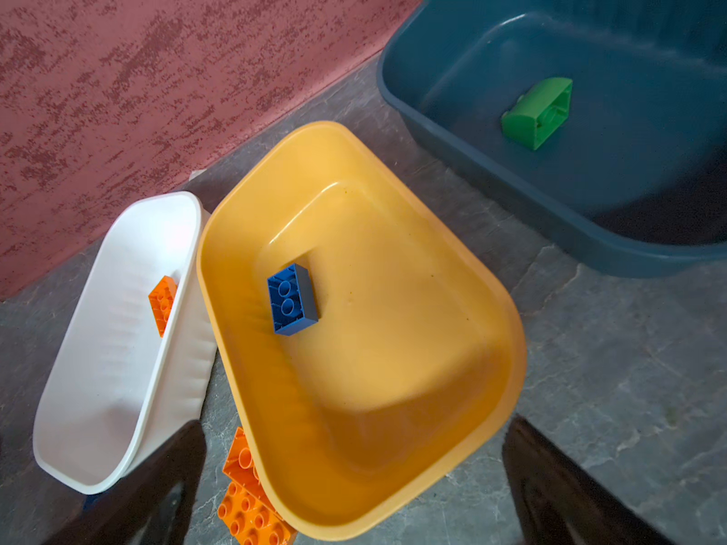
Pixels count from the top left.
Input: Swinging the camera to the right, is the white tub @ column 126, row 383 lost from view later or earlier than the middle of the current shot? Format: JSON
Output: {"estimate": "earlier"}
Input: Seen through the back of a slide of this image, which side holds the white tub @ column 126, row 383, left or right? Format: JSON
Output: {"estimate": "right"}
